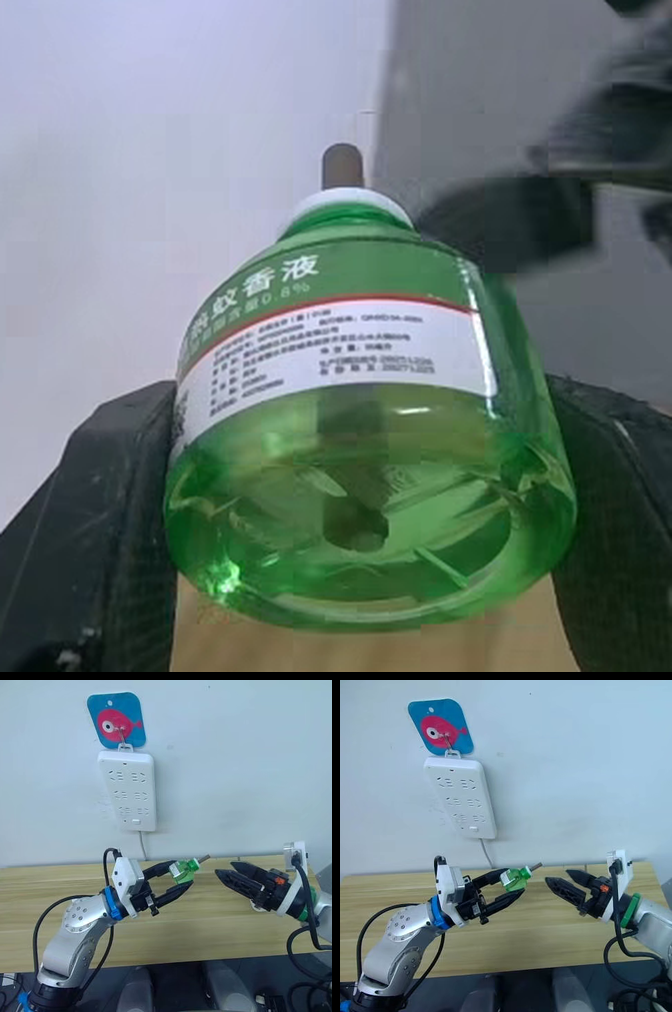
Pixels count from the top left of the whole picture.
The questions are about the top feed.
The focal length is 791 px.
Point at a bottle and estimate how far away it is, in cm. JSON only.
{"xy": [365, 437], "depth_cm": 6.9}
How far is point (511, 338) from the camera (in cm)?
8.1
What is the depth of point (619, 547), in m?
0.071
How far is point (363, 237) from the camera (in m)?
0.086
